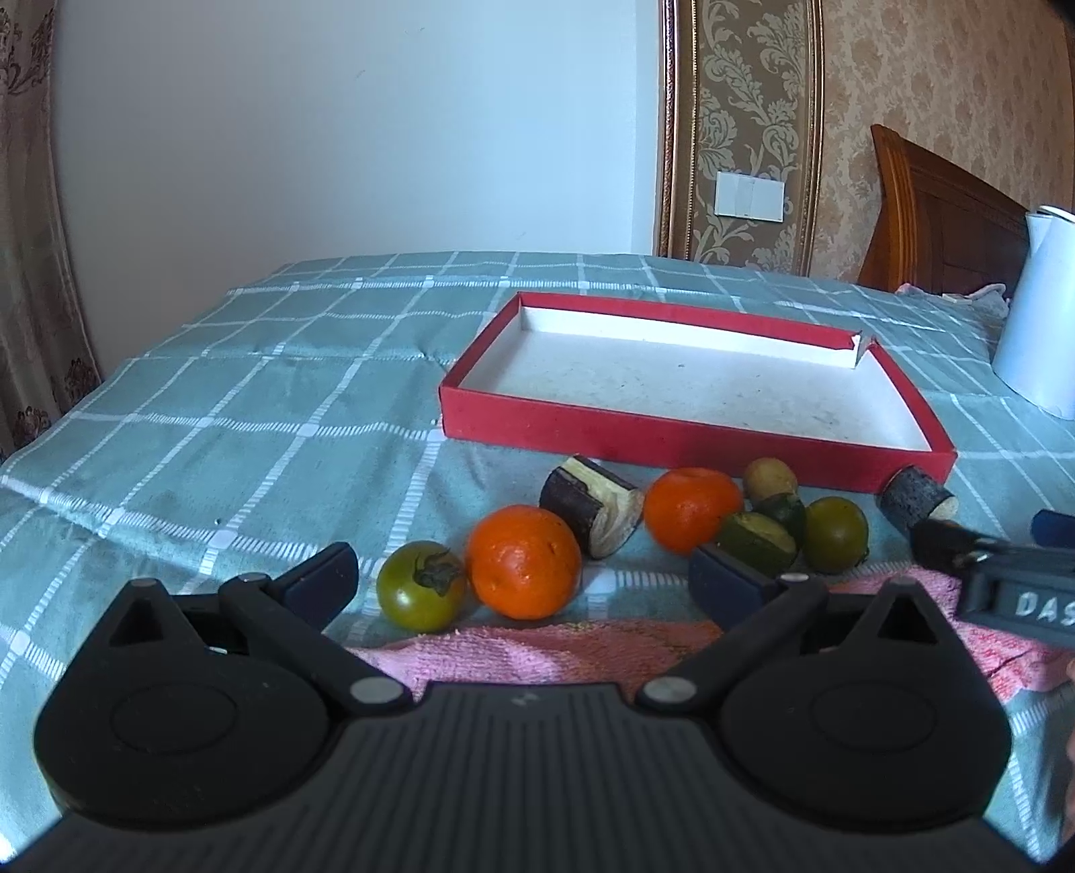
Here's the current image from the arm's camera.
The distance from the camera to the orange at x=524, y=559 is 6 in.
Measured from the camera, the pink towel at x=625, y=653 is 6 in away.
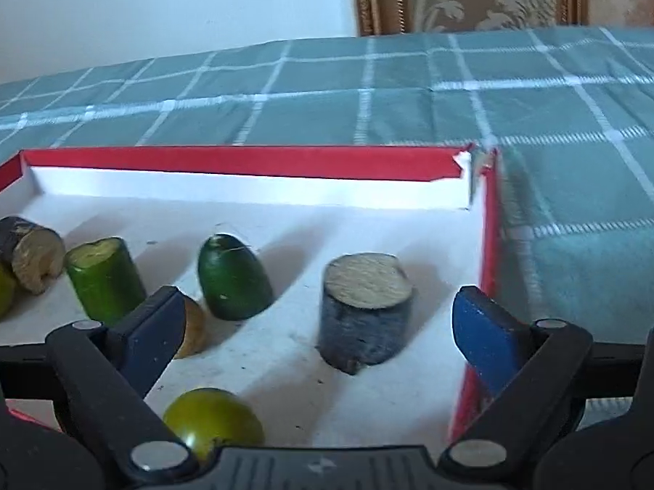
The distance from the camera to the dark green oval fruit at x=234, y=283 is 9 in.
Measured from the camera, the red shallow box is 12 in away.
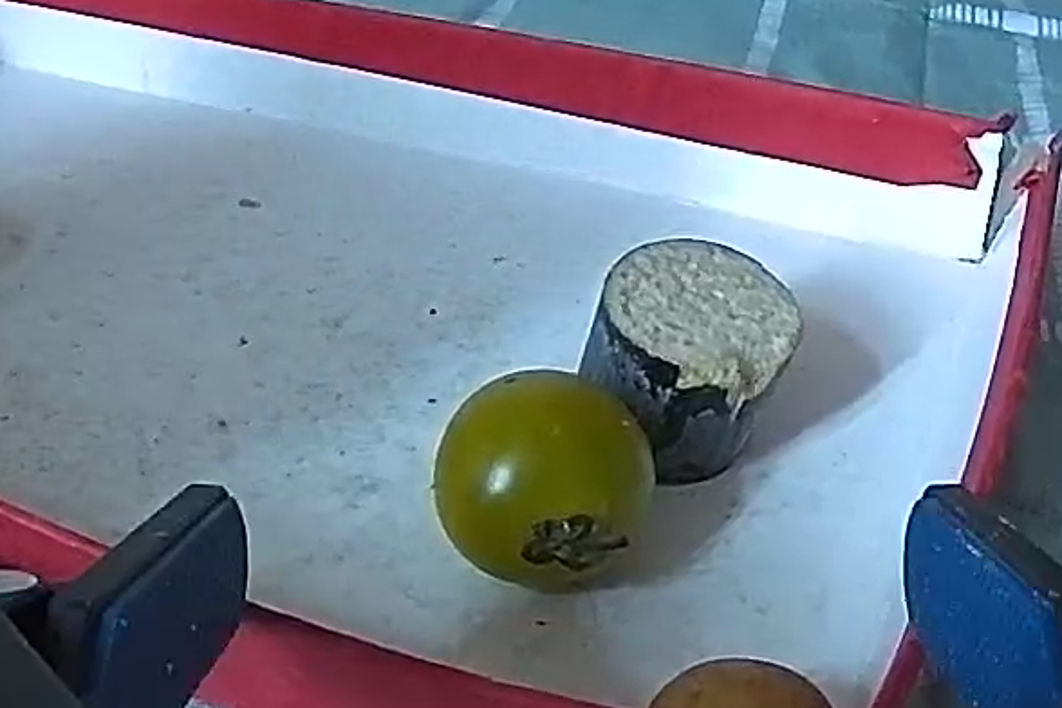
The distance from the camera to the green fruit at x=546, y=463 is 8 in.
